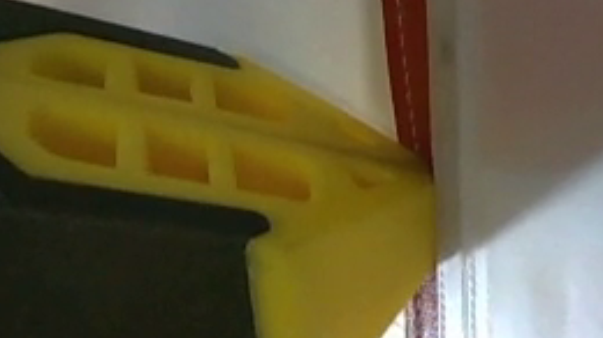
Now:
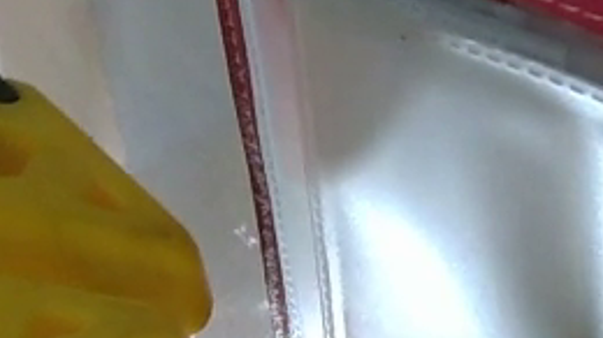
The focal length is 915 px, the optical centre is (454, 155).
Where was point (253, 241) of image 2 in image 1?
hidden
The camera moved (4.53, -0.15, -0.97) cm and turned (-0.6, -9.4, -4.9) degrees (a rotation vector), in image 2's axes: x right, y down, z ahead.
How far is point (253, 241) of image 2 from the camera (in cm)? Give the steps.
Match in image 1: hidden, so can't triangulate
Depth ≈ 17.1 cm
